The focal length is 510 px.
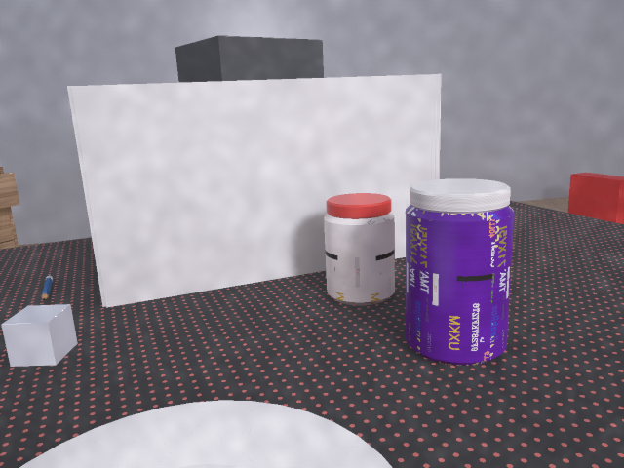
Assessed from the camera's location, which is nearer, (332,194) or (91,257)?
(332,194)

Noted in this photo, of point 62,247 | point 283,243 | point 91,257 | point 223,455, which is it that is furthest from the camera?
point 62,247

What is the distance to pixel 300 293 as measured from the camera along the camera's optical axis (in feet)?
1.93

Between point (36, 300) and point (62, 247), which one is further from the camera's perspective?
point (62, 247)

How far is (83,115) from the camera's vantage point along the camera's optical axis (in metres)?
0.53

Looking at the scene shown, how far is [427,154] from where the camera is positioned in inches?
26.81

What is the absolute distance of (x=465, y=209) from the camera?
0.38 meters

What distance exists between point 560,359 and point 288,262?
1.088 ft

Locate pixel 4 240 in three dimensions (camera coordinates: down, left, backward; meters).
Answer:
(0.024, 1.142, -1.890)

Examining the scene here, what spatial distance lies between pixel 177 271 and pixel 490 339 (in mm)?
357

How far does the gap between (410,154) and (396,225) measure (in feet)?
0.32

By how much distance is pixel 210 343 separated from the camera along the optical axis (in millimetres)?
476

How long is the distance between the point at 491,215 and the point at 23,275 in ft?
2.06

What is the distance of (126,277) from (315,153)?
0.27 meters

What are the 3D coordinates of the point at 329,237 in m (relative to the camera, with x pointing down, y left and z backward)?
(0.004, -0.018, -0.542)

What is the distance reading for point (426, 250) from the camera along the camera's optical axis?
1.310 feet

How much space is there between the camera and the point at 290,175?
619mm

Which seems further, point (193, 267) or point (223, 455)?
point (193, 267)

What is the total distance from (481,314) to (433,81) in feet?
1.22

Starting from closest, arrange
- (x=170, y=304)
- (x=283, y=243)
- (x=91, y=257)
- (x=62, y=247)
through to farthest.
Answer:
(x=170, y=304)
(x=283, y=243)
(x=91, y=257)
(x=62, y=247)

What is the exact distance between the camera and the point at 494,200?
382 millimetres

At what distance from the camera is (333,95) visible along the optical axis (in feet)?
2.02

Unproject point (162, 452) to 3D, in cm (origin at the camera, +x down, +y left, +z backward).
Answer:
(13.6, 9.3, -31.6)
